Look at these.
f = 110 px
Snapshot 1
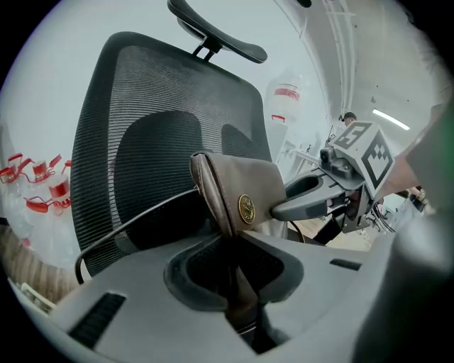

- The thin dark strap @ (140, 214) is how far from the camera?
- 11 cm
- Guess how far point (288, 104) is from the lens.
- 62 cm
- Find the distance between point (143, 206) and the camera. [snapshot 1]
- 11 cm
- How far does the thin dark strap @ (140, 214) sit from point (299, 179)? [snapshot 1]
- 25 cm
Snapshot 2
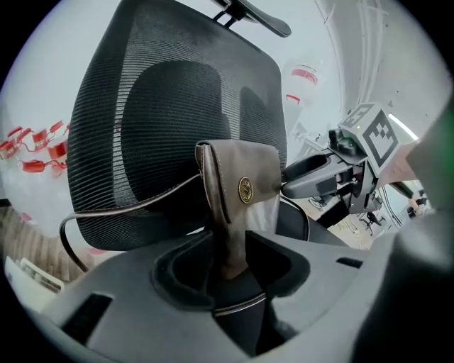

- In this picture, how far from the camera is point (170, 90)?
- 10 cm
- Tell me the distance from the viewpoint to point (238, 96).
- 18 cm
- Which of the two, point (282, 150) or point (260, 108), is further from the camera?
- point (282, 150)
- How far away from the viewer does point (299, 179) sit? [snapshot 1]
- 17 cm
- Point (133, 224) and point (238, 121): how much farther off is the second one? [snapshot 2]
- 9 cm
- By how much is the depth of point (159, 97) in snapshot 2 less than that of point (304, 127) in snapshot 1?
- 129 cm
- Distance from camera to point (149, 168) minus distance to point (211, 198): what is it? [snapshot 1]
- 3 cm
